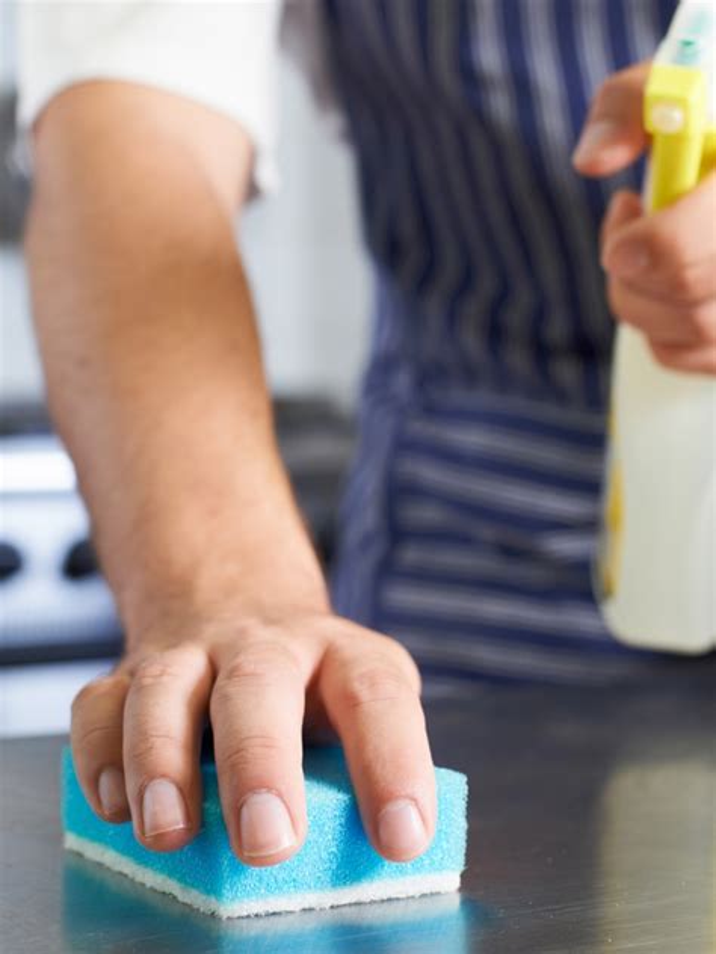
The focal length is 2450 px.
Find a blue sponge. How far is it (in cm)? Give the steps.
Location: (292, 879)
Endpoints: (65, 846), (464, 852)
Apparent size = sqrt((464 - 65)**2 + (852 - 846)**2) = 399 px
Physical size ~ 11.6 cm
Depth = focal length * physical size / apparent size = 2450 * 11.6 / 399 = 71.2 cm
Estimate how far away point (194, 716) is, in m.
0.73
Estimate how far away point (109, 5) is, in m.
1.03
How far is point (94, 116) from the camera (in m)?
1.00
